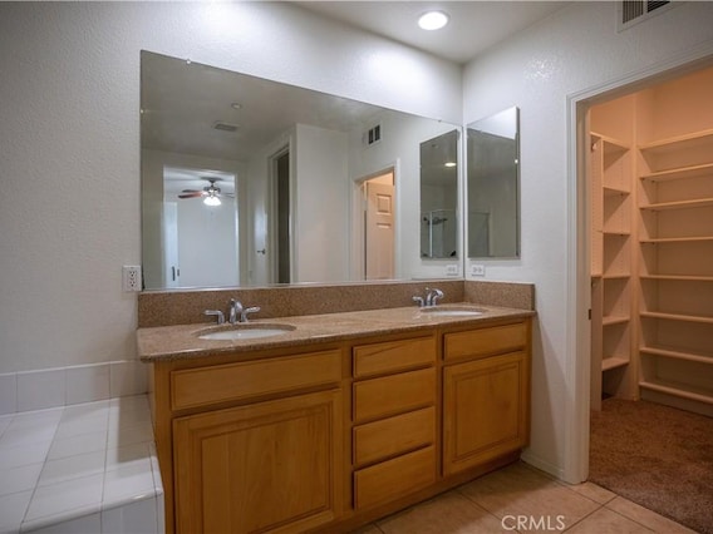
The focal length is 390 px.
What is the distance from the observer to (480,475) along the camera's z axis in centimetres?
213

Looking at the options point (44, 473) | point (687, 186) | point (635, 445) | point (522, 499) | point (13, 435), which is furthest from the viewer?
point (687, 186)

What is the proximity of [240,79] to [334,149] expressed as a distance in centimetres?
61

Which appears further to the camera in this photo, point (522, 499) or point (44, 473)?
point (522, 499)

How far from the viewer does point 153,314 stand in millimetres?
1733

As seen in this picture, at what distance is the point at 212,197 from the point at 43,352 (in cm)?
95

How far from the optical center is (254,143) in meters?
2.05

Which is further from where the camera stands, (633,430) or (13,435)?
(633,430)

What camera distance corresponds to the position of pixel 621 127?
125 inches

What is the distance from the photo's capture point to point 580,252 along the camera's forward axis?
80.1 inches

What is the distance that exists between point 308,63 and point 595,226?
92.2 inches

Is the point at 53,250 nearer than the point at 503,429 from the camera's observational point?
Yes

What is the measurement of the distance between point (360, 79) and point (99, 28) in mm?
1270

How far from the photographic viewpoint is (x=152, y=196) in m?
1.77

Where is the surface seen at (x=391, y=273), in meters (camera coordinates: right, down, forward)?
(0.22, 0.04, 2.47)

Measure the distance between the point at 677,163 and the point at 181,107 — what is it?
363 cm

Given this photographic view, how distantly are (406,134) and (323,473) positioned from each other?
76.9 inches

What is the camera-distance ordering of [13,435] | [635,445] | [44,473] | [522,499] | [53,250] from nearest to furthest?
1. [44,473]
2. [13,435]
3. [53,250]
4. [522,499]
5. [635,445]

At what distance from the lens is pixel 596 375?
2.97m

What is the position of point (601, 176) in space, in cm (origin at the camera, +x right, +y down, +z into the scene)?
(185, -69, 294)

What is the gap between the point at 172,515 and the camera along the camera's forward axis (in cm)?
128

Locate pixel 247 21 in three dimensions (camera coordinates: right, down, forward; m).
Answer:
(-0.53, -1.21, 1.94)

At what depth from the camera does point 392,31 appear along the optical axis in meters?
2.29
